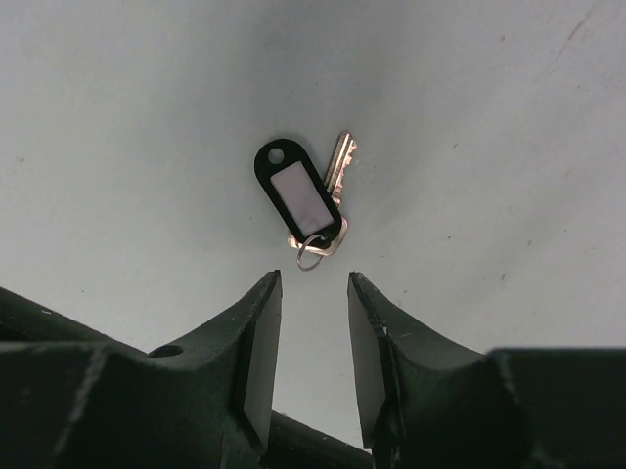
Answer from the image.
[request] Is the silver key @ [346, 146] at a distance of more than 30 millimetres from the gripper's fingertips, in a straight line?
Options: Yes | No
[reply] Yes
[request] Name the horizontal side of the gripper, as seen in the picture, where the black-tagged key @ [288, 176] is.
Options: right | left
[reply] left
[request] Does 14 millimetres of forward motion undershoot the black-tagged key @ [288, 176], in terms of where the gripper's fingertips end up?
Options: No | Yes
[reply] Yes
